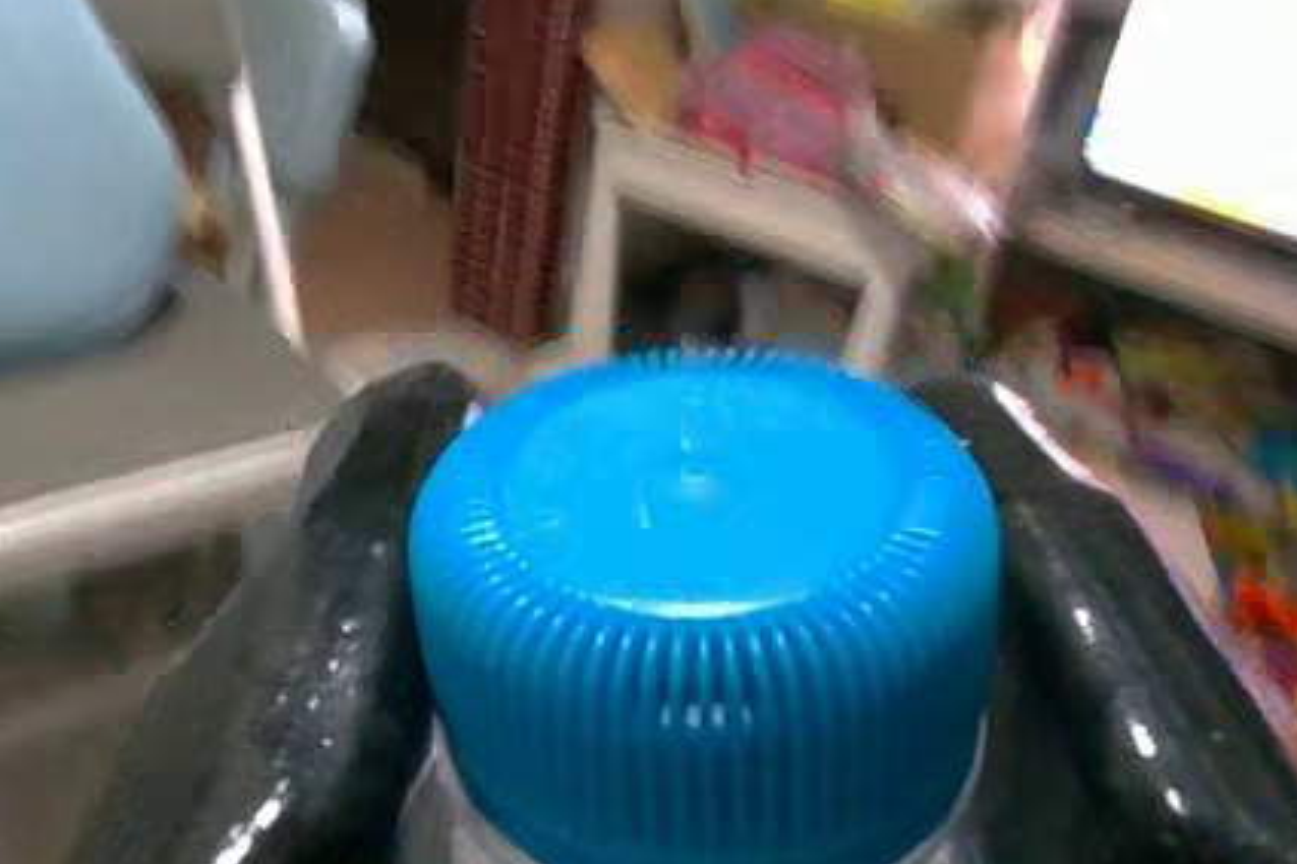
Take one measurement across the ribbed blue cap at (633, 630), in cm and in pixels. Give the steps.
True size ≈ 3.0 cm
Opposite edges: (422, 630), (993, 630)
Apparent size = 993 − 422 = 571 px
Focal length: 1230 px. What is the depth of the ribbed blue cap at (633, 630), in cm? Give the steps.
Depth = focal length × true size / apparent size = 1230 × 3.0 / 571 = 6.5 cm
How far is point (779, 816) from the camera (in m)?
0.061
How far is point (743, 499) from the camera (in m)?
0.067
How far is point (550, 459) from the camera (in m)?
0.071
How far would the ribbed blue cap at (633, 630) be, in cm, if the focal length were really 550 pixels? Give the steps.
Depth = focal length × true size / apparent size = 550 × 3.0 / 571 = 2.9 cm
